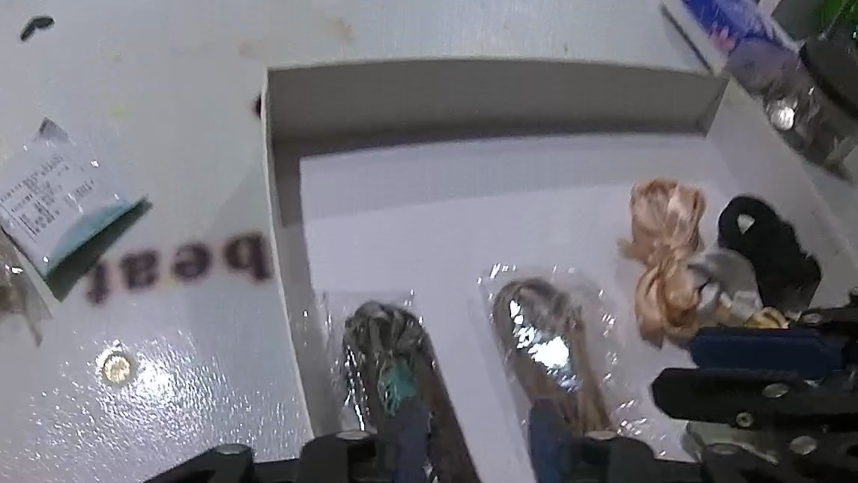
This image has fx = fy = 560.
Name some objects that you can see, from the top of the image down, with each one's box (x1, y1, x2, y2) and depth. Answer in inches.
peach satin scrunchie: [620, 179, 706, 346], 11.2 in
black scrunchie: [718, 196, 821, 314], 11.5 in
brown cord in plastic bag: [492, 278, 615, 434], 10.1 in

